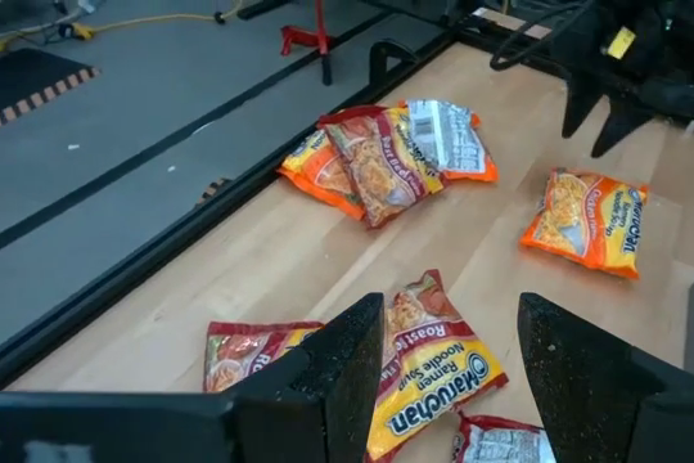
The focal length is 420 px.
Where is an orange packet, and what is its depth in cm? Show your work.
Pixel: (587, 221)
Edge pixels: (542, 208), (639, 232)
Apparent size = √((639 - 542)² + (232 - 208)²) = 100 px
Real size ≈ 10.3 cm
Depth = focal length · real size / apparent size = 420 · 10.3 / 100 = 43.3 cm
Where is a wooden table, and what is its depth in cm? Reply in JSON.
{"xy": [253, 257], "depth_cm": 41.0}
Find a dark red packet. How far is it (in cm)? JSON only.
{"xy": [427, 367], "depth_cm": 30.9}
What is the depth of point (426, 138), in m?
0.517
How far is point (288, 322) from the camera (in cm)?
36.9
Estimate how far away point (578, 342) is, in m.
0.075
